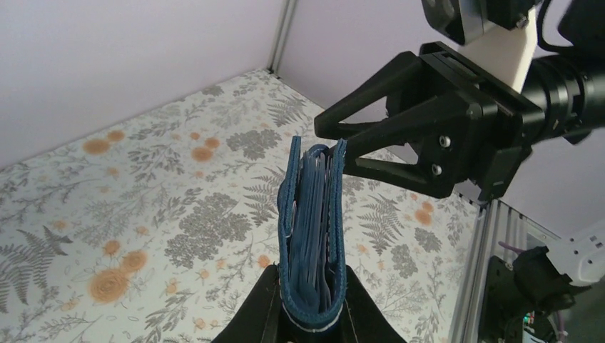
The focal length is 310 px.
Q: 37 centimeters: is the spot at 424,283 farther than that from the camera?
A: yes
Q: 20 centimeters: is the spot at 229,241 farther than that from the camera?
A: yes
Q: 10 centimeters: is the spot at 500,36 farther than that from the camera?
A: yes
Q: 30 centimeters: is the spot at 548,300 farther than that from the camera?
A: yes
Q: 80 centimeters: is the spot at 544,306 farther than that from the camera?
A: no
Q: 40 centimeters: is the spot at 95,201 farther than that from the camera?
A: yes
